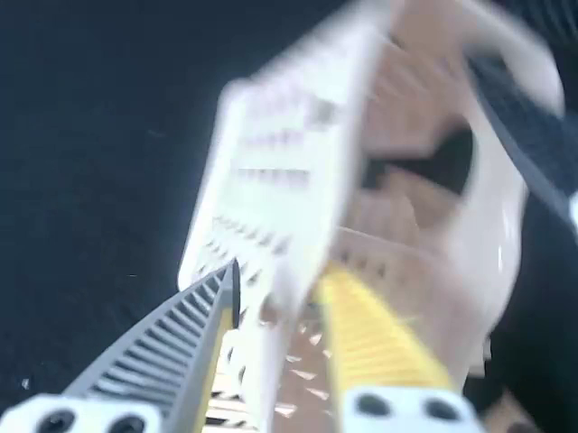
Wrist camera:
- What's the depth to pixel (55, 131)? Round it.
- About 31 cm.
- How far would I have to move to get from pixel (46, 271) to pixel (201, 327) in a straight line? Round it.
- About 25 cm.
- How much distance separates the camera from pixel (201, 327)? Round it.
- About 10 cm.
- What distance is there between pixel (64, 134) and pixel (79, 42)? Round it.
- About 7 cm.
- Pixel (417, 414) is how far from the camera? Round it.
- About 7 cm.
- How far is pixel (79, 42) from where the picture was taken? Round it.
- About 31 cm.
